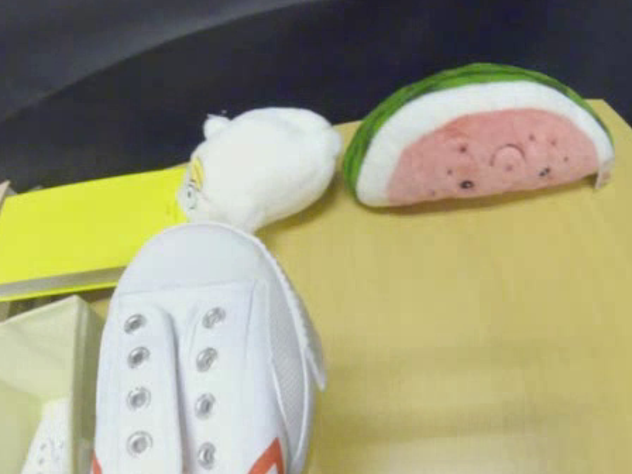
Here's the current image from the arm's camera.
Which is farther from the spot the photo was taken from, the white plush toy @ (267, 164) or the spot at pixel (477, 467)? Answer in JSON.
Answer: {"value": "white plush toy @ (267, 164)"}
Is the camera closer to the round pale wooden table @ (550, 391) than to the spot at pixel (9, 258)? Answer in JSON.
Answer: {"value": true}
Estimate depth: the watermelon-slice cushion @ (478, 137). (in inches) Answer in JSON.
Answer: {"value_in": 16.3}
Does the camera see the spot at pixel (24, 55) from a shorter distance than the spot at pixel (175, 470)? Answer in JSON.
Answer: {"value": false}
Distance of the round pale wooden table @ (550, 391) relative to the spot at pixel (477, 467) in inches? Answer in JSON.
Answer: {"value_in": 3.9}
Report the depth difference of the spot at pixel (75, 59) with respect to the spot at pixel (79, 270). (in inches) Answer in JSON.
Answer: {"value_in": 4.3}
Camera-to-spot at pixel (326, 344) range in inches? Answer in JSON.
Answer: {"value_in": 16.3}
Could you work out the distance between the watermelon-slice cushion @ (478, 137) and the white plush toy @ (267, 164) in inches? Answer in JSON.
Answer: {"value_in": 8.4}
